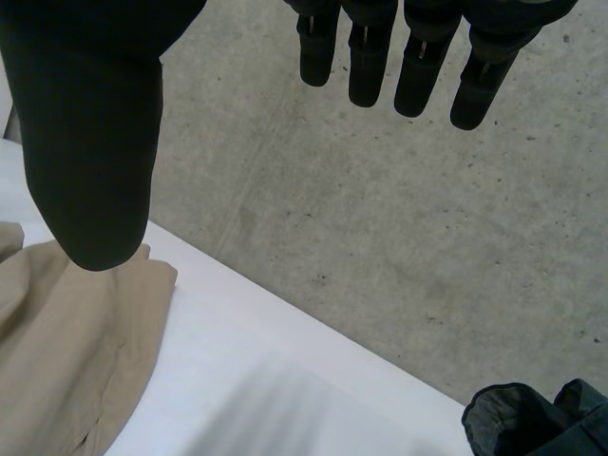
<question>Which lies at the greater depth: the shorts seen at column 66, row 351 or pixel column 233, row 51?</question>
<answer>Pixel column 233, row 51</answer>
<question>Please tell me the depth of pixel column 276, row 269 as seen from the camera.</question>
<answer>Around 71.3 centimeters</answer>
<question>Assess if pixel column 397, row 156 is at a larger distance from the camera than pixel column 152, row 328.</question>
<answer>Yes</answer>
<question>What's the camera depth reading for pixel column 222, row 131?</question>
<answer>Around 71.3 centimeters</answer>
<question>What's the distance from my viewpoint to pixel column 367, row 118?</question>
<answer>Around 64.3 centimeters</answer>
<question>Give me the range from the camera to pixel column 194, row 39.</question>
<answer>Around 70.7 centimeters</answer>
<question>How far does the shorts seen at column 66, row 351 sit from pixel column 233, row 51?</question>
<answer>Around 56.5 centimeters</answer>
